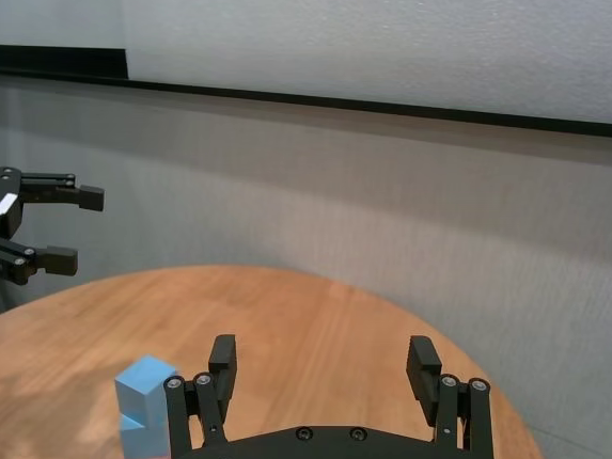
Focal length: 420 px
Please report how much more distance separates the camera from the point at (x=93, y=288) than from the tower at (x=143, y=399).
28.5 centimetres, approximately.

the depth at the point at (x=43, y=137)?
Approximately 87.3 centimetres.

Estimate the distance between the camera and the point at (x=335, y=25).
Maybe 46.8 centimetres.

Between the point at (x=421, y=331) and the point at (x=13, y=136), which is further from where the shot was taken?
Probably the point at (x=13, y=136).

